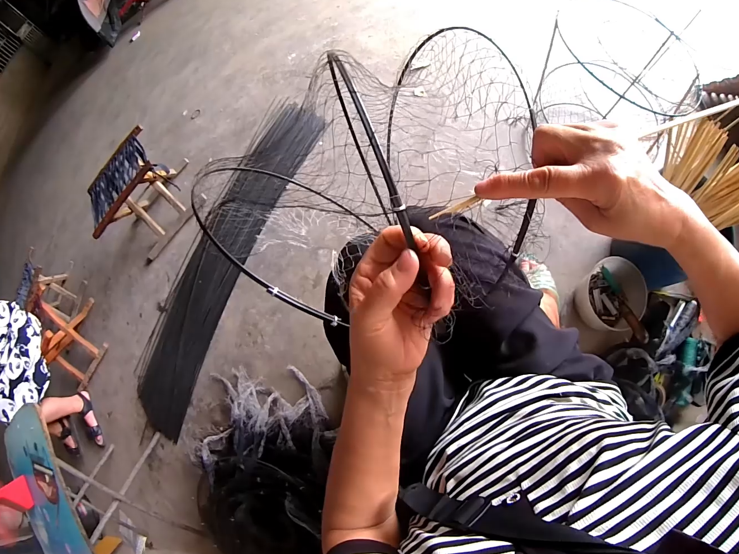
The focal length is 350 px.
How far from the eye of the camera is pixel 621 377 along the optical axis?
24.52 inches

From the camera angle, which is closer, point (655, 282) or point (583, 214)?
point (583, 214)

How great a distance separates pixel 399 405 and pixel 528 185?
0.683ft

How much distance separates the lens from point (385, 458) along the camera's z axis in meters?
0.29

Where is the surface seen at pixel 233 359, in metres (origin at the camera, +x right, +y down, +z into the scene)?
(-0.381, 0.225, 0.885)

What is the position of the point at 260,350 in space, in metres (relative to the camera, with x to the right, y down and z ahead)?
(-0.294, 0.194, 0.878)

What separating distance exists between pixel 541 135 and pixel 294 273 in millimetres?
779

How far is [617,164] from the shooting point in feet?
0.52

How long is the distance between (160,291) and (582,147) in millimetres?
1191

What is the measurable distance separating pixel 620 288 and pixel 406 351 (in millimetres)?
677

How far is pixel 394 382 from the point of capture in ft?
0.90

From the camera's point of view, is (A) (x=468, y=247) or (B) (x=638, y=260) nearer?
(A) (x=468, y=247)

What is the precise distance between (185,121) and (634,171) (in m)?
1.52

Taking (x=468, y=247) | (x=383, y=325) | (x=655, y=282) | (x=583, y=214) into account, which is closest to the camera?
(x=583, y=214)

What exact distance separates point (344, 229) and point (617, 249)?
2.237 feet

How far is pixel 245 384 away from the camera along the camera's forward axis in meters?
0.83

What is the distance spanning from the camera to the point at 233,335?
0.90 meters

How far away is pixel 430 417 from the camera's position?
42.7 cm

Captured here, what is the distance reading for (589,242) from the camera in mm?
733

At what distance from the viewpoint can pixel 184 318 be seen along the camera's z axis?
0.92 m

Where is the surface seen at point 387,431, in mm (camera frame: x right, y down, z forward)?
(15, 138, 287)

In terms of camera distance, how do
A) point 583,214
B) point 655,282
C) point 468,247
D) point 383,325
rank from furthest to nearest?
point 655,282, point 468,247, point 383,325, point 583,214
